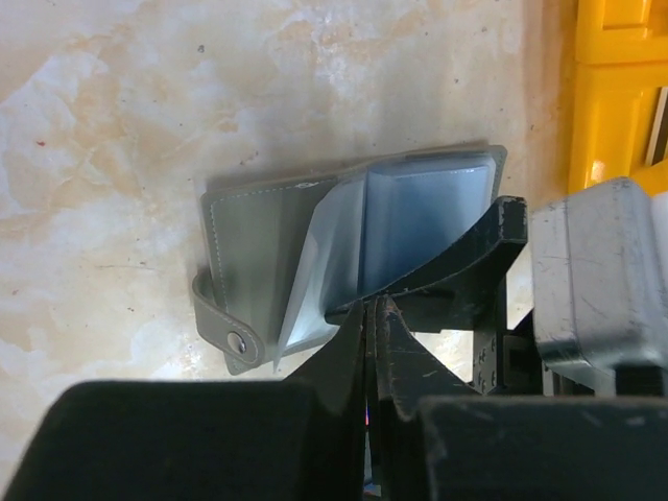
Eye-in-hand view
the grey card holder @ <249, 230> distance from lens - 20.8 centimeters
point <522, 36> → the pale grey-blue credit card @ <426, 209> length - 9.9 centimeters
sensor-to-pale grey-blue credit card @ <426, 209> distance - 22.2 centimeters
